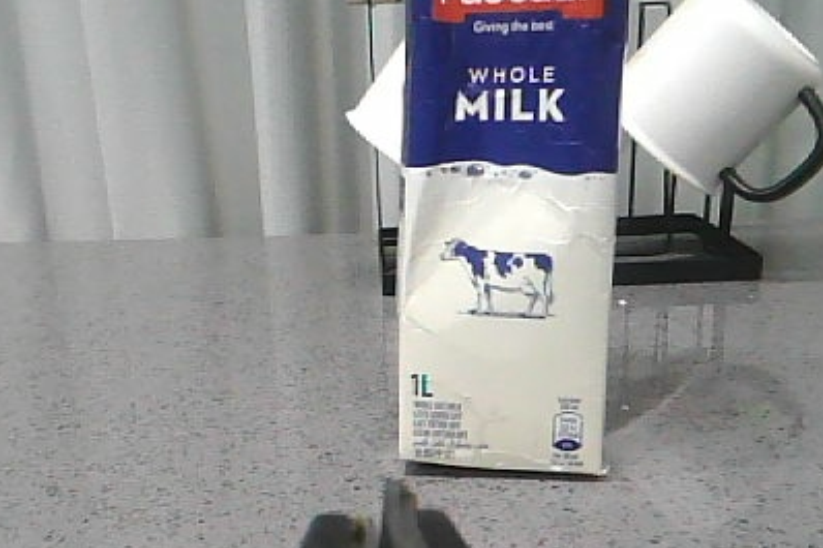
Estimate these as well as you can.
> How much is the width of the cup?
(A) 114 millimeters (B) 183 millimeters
A
